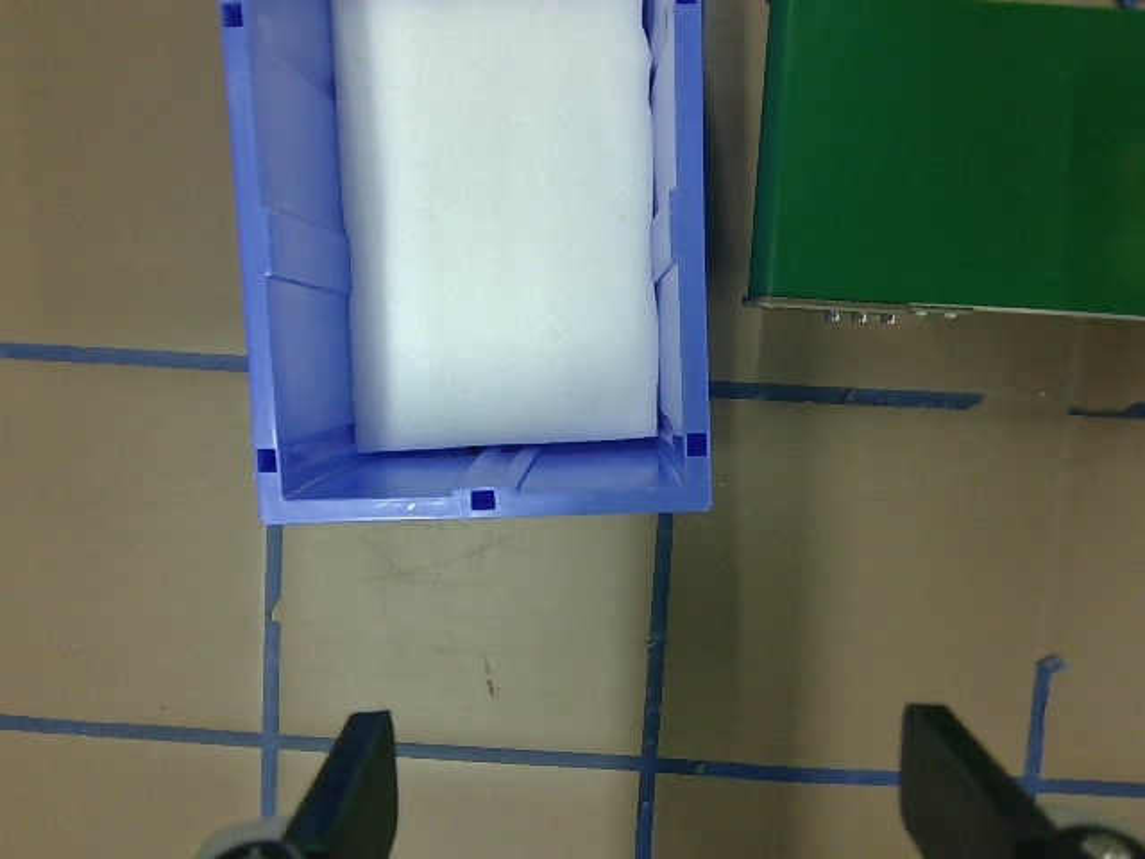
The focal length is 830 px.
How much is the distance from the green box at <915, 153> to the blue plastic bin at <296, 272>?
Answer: 311 millimetres
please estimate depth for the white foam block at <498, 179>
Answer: 458 millimetres
